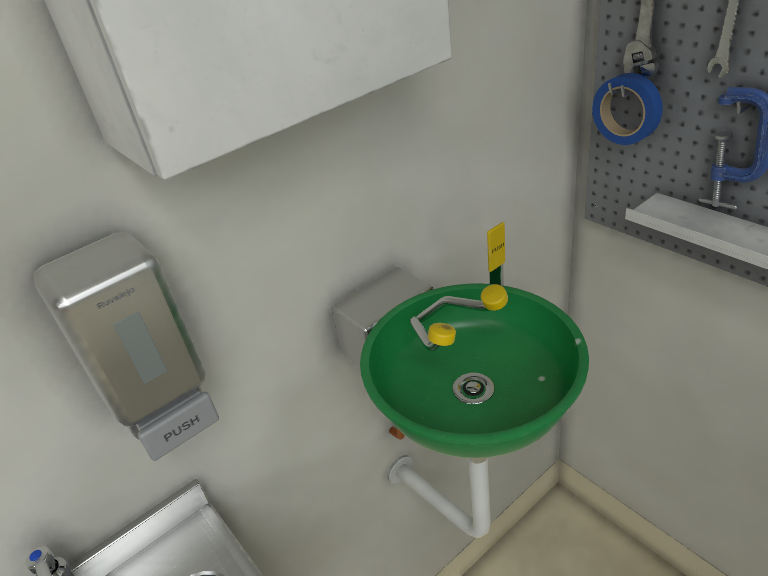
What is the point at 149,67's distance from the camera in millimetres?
493

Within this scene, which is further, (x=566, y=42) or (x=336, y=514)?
(x=336, y=514)

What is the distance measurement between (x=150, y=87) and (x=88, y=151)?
17.5 centimetres

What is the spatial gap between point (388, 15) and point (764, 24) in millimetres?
572

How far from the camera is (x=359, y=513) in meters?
1.228

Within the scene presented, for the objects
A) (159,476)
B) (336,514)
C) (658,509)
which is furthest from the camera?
(658,509)

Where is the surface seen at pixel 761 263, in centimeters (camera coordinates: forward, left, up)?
(91.0, -55.7, 3.6)

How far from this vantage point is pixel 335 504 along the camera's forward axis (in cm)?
116.2

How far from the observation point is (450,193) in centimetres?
102.2

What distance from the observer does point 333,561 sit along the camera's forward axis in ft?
4.055

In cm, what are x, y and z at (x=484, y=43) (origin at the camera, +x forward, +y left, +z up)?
(93.6, -15.3, 37.1)

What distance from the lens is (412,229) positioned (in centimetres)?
99.7

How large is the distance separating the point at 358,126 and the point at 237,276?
0.261 metres

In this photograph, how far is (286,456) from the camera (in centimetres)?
101.7

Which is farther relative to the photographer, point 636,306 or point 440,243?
point 636,306

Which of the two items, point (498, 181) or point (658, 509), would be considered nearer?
point (498, 181)

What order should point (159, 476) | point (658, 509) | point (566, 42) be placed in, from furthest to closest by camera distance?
point (658, 509), point (566, 42), point (159, 476)

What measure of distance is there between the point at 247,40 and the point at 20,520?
0.629 m

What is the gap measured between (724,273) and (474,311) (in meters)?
0.497

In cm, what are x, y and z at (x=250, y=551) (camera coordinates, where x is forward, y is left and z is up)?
(105.4, 22.8, -45.1)

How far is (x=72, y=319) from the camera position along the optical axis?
23.40 inches

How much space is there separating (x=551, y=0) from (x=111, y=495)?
0.990 m

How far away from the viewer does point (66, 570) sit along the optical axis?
746 mm
